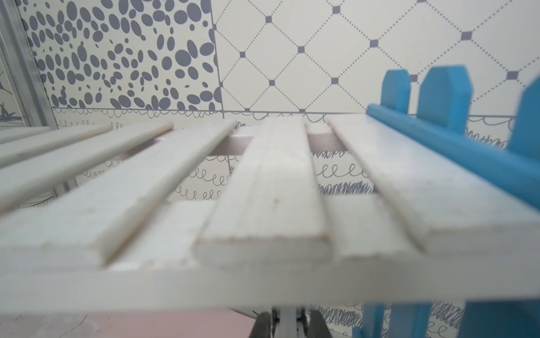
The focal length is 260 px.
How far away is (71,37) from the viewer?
1.361ft

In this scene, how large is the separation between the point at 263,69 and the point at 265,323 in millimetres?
246

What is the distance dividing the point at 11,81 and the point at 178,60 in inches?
13.74

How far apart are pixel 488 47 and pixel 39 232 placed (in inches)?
10.58

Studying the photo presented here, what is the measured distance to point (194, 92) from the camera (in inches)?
13.23

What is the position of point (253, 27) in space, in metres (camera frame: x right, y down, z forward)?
(-0.015, -0.135, 0.274)

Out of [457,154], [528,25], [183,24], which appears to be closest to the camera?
[457,154]

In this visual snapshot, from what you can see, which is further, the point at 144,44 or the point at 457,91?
the point at 144,44

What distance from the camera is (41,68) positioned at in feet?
1.563

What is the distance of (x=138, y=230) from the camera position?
47 millimetres

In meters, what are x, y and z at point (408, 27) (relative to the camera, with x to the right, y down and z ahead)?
(0.115, -0.108, 0.211)

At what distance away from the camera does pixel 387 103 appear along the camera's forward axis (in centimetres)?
11.3

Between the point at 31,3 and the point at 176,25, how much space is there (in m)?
0.293

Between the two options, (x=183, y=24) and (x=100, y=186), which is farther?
(x=183, y=24)

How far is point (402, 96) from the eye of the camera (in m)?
0.102

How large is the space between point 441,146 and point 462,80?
19 millimetres

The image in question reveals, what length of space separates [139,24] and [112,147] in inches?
12.91

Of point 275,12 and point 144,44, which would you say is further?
point 144,44

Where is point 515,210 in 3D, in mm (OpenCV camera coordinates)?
(38, 6, 38)

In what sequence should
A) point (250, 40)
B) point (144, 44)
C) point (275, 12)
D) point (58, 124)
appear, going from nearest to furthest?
point (275, 12), point (250, 40), point (144, 44), point (58, 124)

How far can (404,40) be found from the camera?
0.705ft

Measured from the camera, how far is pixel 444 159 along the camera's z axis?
0.195ft

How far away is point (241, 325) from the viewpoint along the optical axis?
0.350 m
